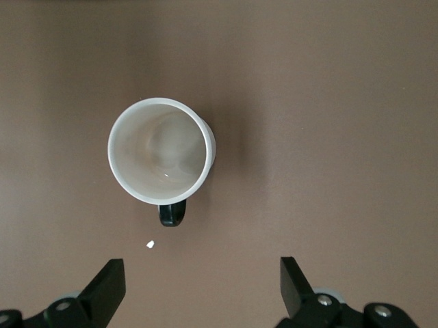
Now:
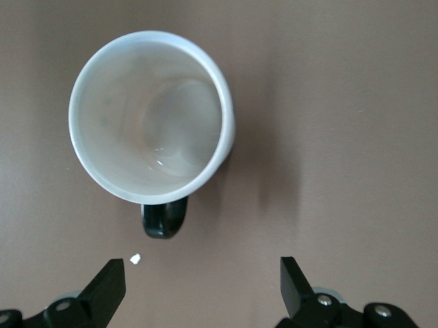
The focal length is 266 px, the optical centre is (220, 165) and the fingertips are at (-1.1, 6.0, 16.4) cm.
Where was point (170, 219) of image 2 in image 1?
[176, 212]
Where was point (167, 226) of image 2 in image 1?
[175, 217]
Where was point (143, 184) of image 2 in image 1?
[157, 191]
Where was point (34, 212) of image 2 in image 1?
[70, 216]
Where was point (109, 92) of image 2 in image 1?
[129, 132]
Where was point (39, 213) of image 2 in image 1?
[74, 216]
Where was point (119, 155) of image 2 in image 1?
[137, 172]
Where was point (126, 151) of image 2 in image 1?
[141, 168]
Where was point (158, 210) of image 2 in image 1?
[169, 207]
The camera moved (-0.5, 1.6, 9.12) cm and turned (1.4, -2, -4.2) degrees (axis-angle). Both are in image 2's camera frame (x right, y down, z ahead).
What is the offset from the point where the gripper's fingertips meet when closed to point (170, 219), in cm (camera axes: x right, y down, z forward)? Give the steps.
In image 1: (176, 212)
Lens distortion: small
Without the rotation = (176, 212) rotated by (-1.4, 2, 4.2) degrees = (182, 215)
Shift in x = 182 - 170 = 12 px
Pixels from centre = 182 - 220 = -38 px
Depth = (focal length * move right - pixels from centre * move ahead) / shift = (266 * (-0.5) - (-38) * 9.12) / 12 = (-133 - (-346.56)) / 12 = 213.56 / 12 = 17.8 cm
Right of the camera = (x - centre x) * depth / focal length = (170 - 220) * 17.8 / 266 = -3.3 cm
Down from the camera = (y - centre y) * depth / focal length = (219 - 165) * 17.8 / 266 = 3.6 cm
Offset = (right, down, depth) - fingertips = (-3.3, 3.6, 17.8) - (-1.1, 6.0, 16.4) = (-2.2, -2.4, 1.4) cm
Between the fingers? no
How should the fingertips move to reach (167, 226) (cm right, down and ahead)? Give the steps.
In image 1: (175, 217)
Lens distortion: small
Without the rotation = (175, 217) rotated by (-1.4, 2, 4.2) degrees = (180, 220)
Shift in x = 180 - 167 = 13 px
Pixels from centre = 180 - 220 = -40 px
Depth = (focal length * move right - pixels from centre * move ahead) / shift = (266 * (-0.5) - (-40) * 9.12) / 13 = (-133 - (-364.8)) / 13 = 231.8 / 13 = 17.8 cm
Right of the camera = (x - centre x) * depth / focal length = (167 - 220) * 17.8 / 266 = -3.5 cm
Down from the camera = (y - centre y) * depth / focal length = (226 - 165) * 17.8 / 266 = 4.1 cm
Offset = (right, down, depth) - fingertips = (-3.5, 4.1, 17.8) - (-1.1, 6.0, 16.4) = (-2.4, -1.9, 1.4) cm
Between the fingers? no
